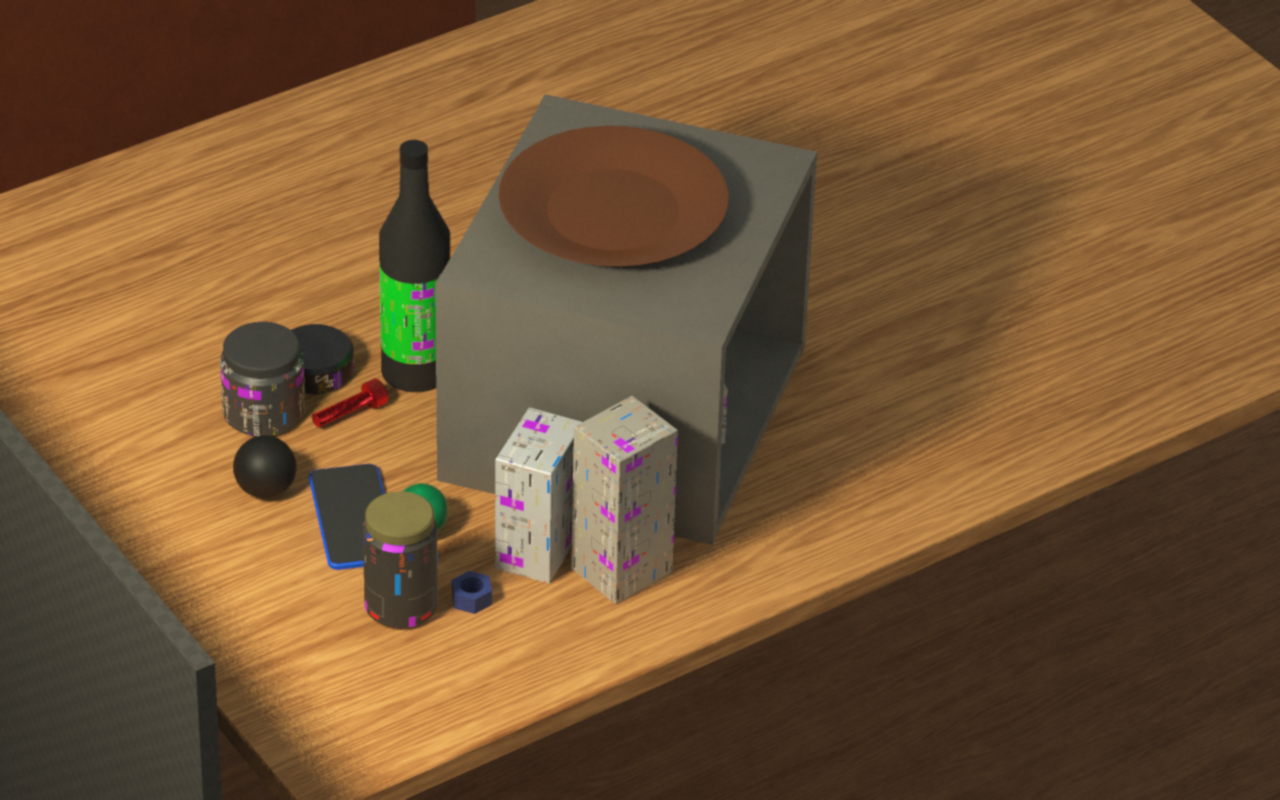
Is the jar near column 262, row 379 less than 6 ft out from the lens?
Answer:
no
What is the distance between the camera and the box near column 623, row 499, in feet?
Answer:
about 14.7 ft
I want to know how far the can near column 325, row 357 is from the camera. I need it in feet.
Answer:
about 15.8 ft
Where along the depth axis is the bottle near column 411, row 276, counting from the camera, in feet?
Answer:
about 15.5 ft
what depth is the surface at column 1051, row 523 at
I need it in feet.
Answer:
about 19.4 ft
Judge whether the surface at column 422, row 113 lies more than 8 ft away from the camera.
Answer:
yes
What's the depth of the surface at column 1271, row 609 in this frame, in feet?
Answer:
about 19.0 ft
